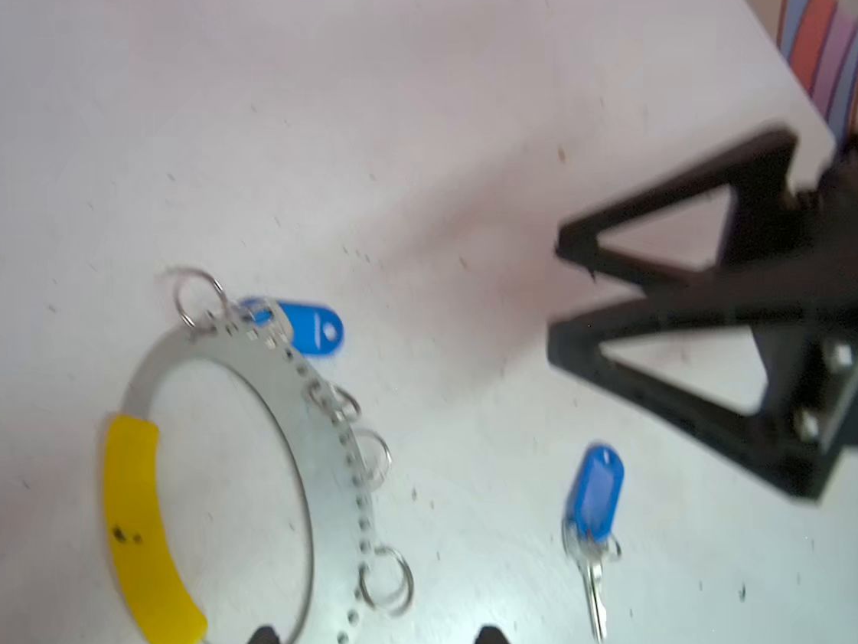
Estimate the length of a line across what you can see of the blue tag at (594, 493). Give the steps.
Physical size ≈ 4.7 cm
Edges: (584, 538), (606, 445)
Size in pixels = √((606 - 584)² + (538 - 445)²) = 96 px
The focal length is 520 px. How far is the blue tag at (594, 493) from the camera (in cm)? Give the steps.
Distance from the camera = focal length · physical size / size in pixels = 520 · 4.7 / 96 = 25.5 cm
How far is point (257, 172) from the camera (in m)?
0.237
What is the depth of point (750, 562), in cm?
28.2
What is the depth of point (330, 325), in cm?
22.8
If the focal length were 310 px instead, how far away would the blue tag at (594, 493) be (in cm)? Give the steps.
Distance from the camera = focal length · physical size / size in pixels = 310 · 4.7 / 96 = 15.2 cm
